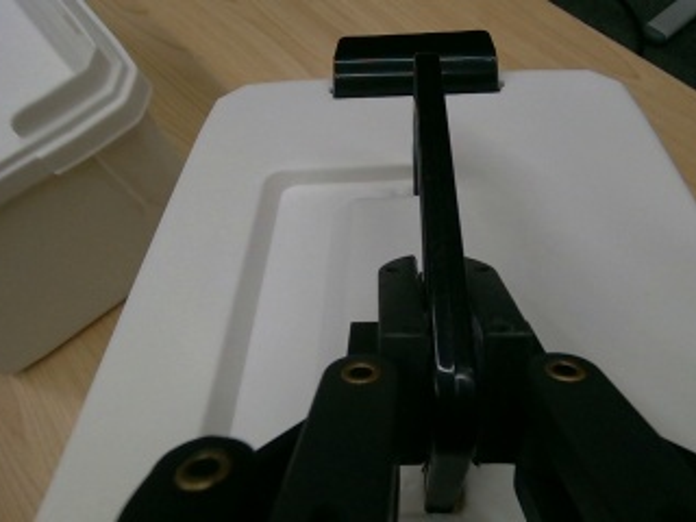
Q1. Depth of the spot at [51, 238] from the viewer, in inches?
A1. Approximately 9.3 inches.

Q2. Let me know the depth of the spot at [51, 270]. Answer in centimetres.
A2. Approximately 25.2 centimetres.

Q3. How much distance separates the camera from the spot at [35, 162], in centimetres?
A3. Approximately 19.7 centimetres.

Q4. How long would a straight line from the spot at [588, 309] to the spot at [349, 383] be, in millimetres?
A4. Approximately 103 millimetres.

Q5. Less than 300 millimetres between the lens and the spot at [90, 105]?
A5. Yes.

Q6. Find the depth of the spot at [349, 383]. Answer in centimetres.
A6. Approximately 6.8 centimetres.

